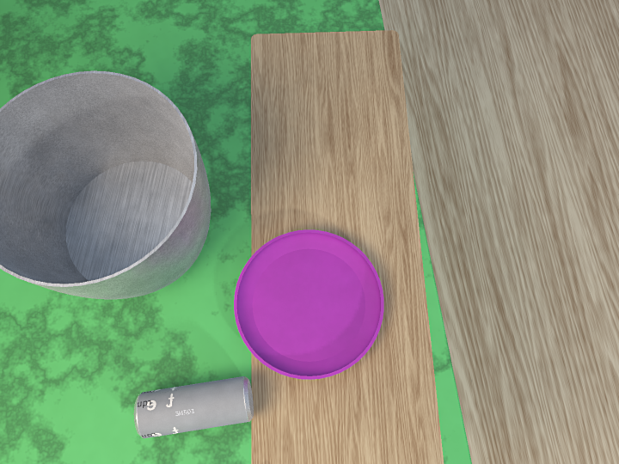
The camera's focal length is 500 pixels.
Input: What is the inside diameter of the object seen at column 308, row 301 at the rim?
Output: 0.188 m
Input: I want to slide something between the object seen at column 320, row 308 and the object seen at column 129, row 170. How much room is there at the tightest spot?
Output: 0.061 m
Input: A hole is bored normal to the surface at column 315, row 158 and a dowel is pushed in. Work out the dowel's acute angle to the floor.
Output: 90°
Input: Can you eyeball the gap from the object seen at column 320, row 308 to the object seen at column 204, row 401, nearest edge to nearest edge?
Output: 0.025 m
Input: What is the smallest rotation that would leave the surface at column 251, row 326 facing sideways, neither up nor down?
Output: 66°
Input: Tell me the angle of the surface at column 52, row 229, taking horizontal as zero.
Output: 75°
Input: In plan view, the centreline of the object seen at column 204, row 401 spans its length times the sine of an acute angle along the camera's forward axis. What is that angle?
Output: 9°
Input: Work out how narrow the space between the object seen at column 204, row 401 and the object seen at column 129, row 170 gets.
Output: 0.115 m
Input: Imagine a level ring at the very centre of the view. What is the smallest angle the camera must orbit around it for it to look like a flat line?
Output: 73°
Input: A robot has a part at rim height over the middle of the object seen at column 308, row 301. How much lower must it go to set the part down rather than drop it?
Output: 0.017 m
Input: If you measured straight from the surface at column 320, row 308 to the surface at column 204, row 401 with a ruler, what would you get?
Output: 0.187 m
